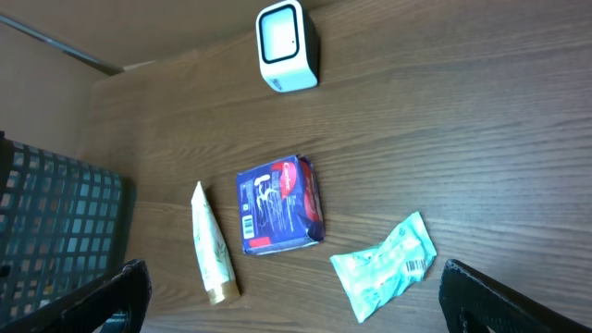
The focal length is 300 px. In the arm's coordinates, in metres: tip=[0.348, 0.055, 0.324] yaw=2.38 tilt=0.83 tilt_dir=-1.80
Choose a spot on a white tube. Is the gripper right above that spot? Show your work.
White tube: pixel (218, 277)
Where the gripper would land: (419, 253)
Error right in the picture ≈ -0.302 m
Error up in the picture ≈ -0.043 m
Picture right, in the arm's axes = (cos(yaw), sin(yaw)) = (cos(2.38), sin(2.38)) = (-0.724, 0.690)
Picture up, in the arm's axes = (-sin(yaw), cos(yaw)) = (-0.690, -0.724)
Move = error right × picture right + error up × picture up = -0.302 × (-0.724, 0.690) + (-0.043) × (-0.690, -0.724) = (0.248, -0.177) m
Target = tip + move = (0.348, 0.055) + (0.248, -0.177) = (0.596, -0.122) m
Length of the move = √(0.248² + (-0.177)²) = 0.305 m
Lined up (within 0.02 m)? 0.305 ≥ 0.02, so no
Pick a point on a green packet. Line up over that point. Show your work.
Green packet: pixel (379, 269)
Where the gripper would land: (419, 253)
Error right in the picture ≈ -0.049 m
Error up in the picture ≈ -0.020 m
Picture right, in the arm's axes = (cos(yaw), sin(yaw)) = (cos(2.38), sin(2.38)) = (-0.724, 0.690)
Picture up, in the arm's axes = (-sin(yaw), cos(yaw)) = (-0.690, -0.724)
Move = error right × picture right + error up × picture up = -0.049 × (-0.724, 0.690) + (-0.020) × (-0.690, -0.724) = (0.049, -0.019) m
Target = tip + move = (0.348, 0.055) + (0.049, -0.019) = (0.397, 0.036) m
Length of the move = √(0.049² + (-0.019)²) = 0.053 m
Lined up to begin with (within 0.02 m)? 0.053 ≥ 0.02, so no
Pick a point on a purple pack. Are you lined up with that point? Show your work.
Purple pack: pixel (282, 226)
Where the gripper would land: (419, 253)
Error right in the picture ≈ -0.172 m
Error up in the picture ≈ 0.035 m
Picture right, in the arm's axes = (cos(yaw), sin(yaw)) = (cos(2.38), sin(2.38)) = (-0.724, 0.690)
Picture up, in the arm's axes = (-sin(yaw), cos(yaw)) = (-0.690, -0.724)
Move = error right × picture right + error up × picture up = -0.172 × (-0.724, 0.690) + 0.035 × (-0.690, -0.724) = (0.100, -0.144) m
Target = tip + move = (0.348, 0.055) + (0.100, -0.144) = (0.448, -0.089) m
Length of the move = √(0.100² + (-0.144)²) = 0.175 m
Lined up (within 0.02 m)? 0.175 ≥ 0.02, so no
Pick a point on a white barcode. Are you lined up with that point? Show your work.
White barcode: pixel (247, 220)
Where the gripper would land: (419, 253)
Error right in the picture ≈ -0.237 m
Error up in the picture ≈ 0.045 m
Picture right, in the arm's axes = (cos(yaw), sin(yaw)) = (cos(2.38), sin(2.38)) = (-0.724, 0.690)
Picture up, in the arm's axes = (-sin(yaw), cos(yaw)) = (-0.690, -0.724)
Move = error right × picture right + error up × picture up = -0.237 × (-0.724, 0.690) + 0.045 × (-0.690, -0.724) = (0.141, -0.196) m
Target = tip + move = (0.348, 0.055) + (0.141, -0.196) = (0.489, -0.141) m
Length of the move = √(0.141² + (-0.196)²) = 0.241 m
Lined up (within 0.02 m)? 0.241 ≥ 0.02, so no
